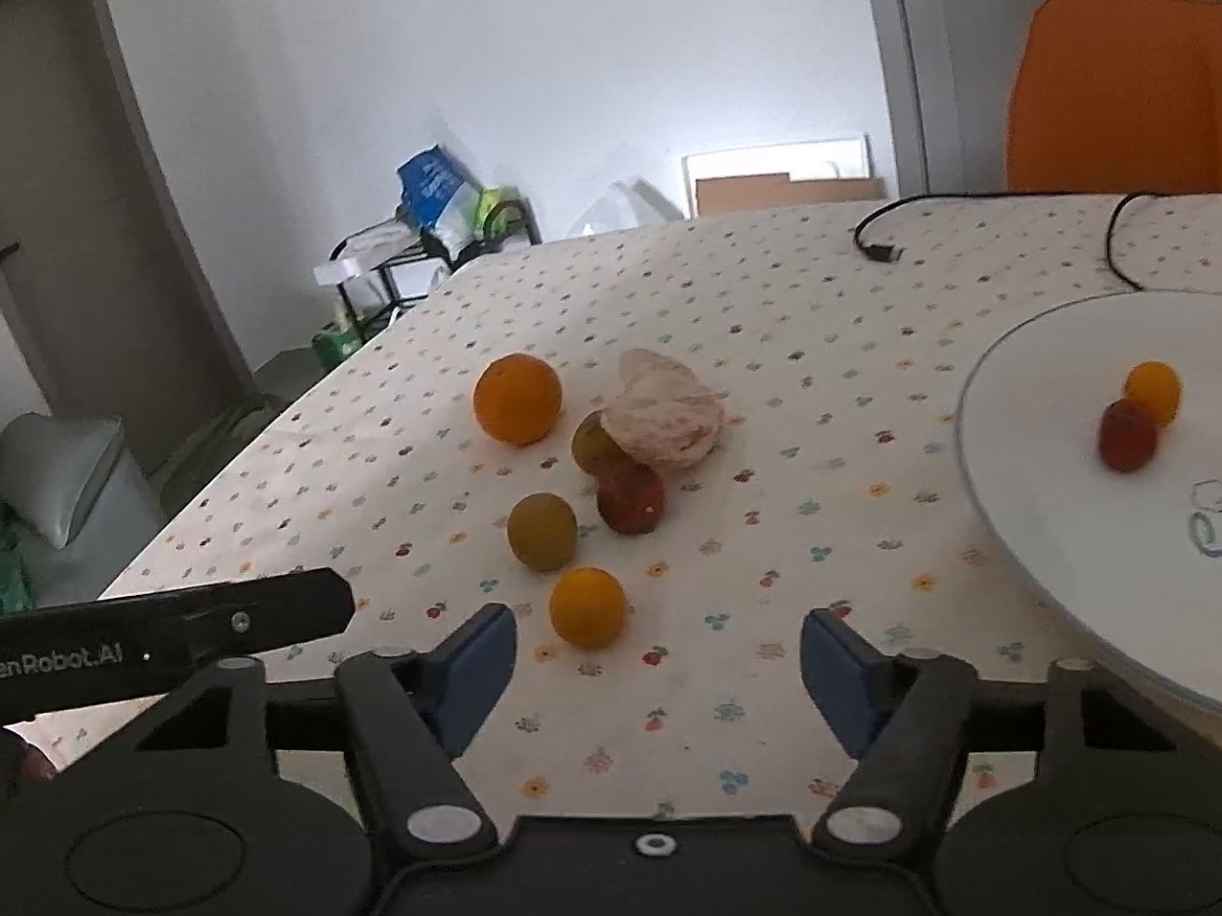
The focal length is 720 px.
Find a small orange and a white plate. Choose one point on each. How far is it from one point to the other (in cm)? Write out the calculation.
Small orange: at (587, 606), depth: about 21.4 cm
White plate: at (1048, 524), depth: about 19.4 cm
Difference across the image: about 14.2 cm
Depth difference = 21.4 - 19.4 = 2.0 cm
Straight-line distance = sqrt(difference across the image^2 + depth difference^2) = sqrt(14.2^2 + 2.0^2) = 14.3 cm
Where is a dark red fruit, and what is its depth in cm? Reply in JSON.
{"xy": [631, 498], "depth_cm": 25.4}
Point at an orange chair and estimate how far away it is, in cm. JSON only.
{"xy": [1201, 102], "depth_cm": 49.5}
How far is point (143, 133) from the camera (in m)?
1.954
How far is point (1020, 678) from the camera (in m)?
0.170
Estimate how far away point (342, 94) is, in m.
1.886
